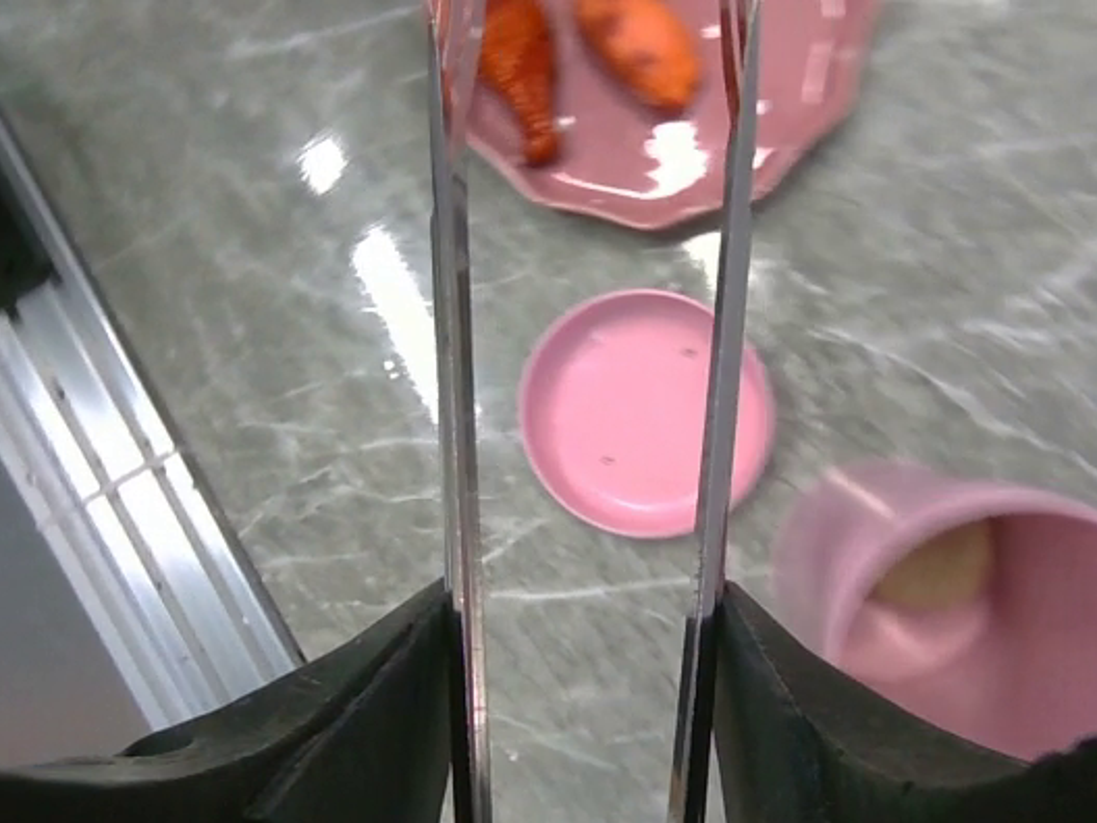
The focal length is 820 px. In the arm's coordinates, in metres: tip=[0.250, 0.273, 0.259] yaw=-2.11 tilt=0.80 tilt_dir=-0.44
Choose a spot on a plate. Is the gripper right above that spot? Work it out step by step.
Plate: pixel (613, 385)
Spot straight below the gripper: (658, 491)
Offset right in the picture ~ -0.021 m
Offset up in the picture ~ 0.050 m
Picture right, in the arm's axes = (cos(yaw), sin(yaw)) = (cos(-2.11), sin(-2.11)) = (-0.513, -0.858)
Picture up, in the arm's axes = (-sin(yaw), cos(yaw)) = (0.858, -0.513)
Move = offset right * picture right + offset up * picture up = -0.021 * (-0.513, -0.858) + 0.050 * (0.858, -0.513) = (0.054, -0.008) m
Target = tip + move = (0.250, 0.273) + (0.054, -0.008) = (0.304, 0.265) m
Length of the move = sqrt(0.054**2 + (-0.008)**2) = 0.055 m
Lined up (within 0.02 m)? 0.055 >= 0.02, so no
